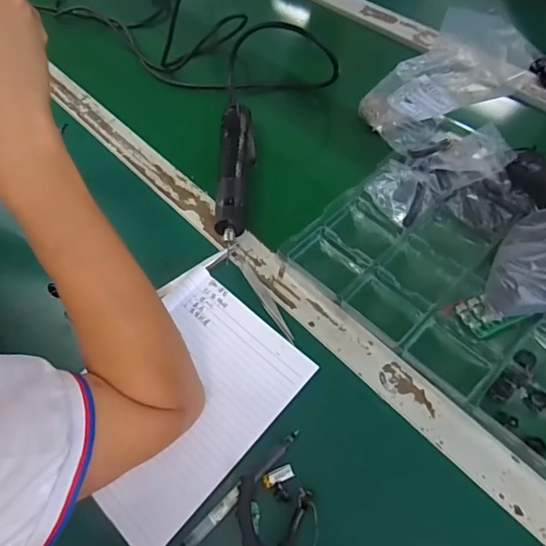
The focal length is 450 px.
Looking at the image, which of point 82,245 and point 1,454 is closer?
point 1,454

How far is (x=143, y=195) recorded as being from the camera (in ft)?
1.774

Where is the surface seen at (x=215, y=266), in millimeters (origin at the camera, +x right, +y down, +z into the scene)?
(-61, -7, 463)

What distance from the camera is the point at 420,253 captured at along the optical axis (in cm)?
49.9

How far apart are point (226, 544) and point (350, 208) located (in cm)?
35.7

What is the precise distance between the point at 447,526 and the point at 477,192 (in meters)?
0.347

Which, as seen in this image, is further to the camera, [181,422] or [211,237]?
[211,237]

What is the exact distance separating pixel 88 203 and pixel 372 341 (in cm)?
29.0

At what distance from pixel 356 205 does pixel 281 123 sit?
0.739 ft

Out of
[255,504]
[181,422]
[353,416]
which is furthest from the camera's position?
[353,416]

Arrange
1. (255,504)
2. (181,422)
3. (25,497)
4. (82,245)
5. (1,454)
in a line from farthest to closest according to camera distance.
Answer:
(255,504) → (181,422) → (82,245) → (25,497) → (1,454)

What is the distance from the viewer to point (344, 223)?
21.05 inches

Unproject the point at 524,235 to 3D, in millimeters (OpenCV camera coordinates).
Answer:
(236, -36, 455)

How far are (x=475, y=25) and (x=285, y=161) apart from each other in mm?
277

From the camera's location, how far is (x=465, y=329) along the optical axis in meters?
0.447

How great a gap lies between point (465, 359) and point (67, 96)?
628 millimetres

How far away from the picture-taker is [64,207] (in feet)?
0.854

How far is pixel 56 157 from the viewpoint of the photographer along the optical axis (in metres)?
0.256

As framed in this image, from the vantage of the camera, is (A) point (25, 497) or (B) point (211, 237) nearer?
(A) point (25, 497)

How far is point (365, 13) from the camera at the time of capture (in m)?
0.738

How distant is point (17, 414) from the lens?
21.9 cm

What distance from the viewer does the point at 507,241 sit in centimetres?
46.4

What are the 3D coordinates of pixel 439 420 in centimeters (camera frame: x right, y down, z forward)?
(13.9, 12.6, 40.6)
